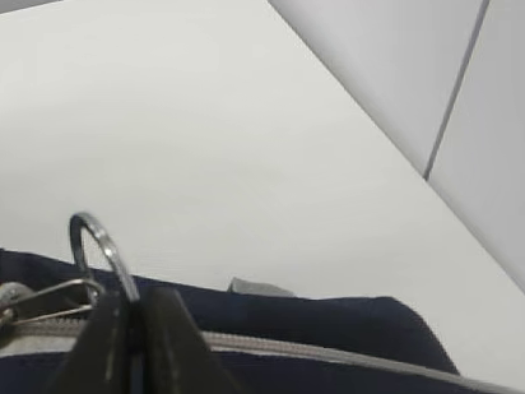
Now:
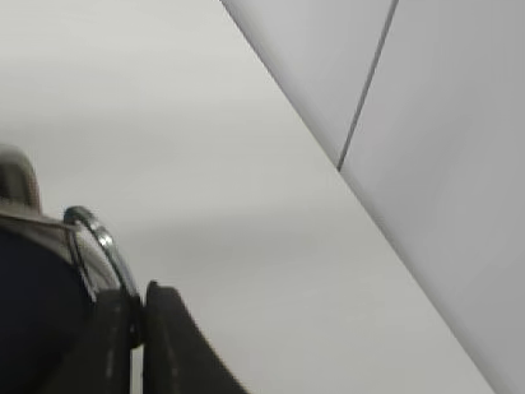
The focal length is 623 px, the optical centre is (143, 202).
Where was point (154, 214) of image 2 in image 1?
[271, 243]
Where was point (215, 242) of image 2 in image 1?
[332, 264]
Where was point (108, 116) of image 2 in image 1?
[205, 150]
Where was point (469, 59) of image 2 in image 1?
out of view
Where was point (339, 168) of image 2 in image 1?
[426, 178]
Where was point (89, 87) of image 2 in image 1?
[179, 122]
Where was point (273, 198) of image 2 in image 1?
[373, 213]
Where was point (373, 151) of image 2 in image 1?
[463, 164]
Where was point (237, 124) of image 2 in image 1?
[323, 142]
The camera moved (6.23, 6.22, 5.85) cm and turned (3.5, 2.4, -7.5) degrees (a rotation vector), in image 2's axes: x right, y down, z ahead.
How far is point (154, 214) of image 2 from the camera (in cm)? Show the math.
Same point in image 1: (271, 243)
Lens distortion: small
With the camera's turn undone = (271, 243) rotated by (-3.5, -2.4, 7.5) degrees = (236, 296)
Shift in x = 236 - 154 = 82 px
Pixels from centre = 236 - 143 = 93 px
Depth = (focal length * move right - pixels from centre * move ahead) / shift = (623 * 6.23 - 93 * 5.85) / 82 = (3881.29 - 544.05) / 82 = 3337.24 / 82 = 40.7 cm
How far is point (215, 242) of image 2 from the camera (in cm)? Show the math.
Same point in image 1: (332, 264)
Lens distortion: small
With the camera's turn undone = (332, 264) rotated by (-3.5, -2.4, 7.5) degrees = (293, 324)
Shift in y = 324 - 242 = 82 px
Pixels from centre = 324 - 202 = 122 px
Depth = (focal length * move down - pixels from centre * move ahead) / shift = (623 * 6.22 - 122 * 5.85) / 82 = (3875.06 - 713.7) / 82 = 3161.36 / 82 = 38.6 cm
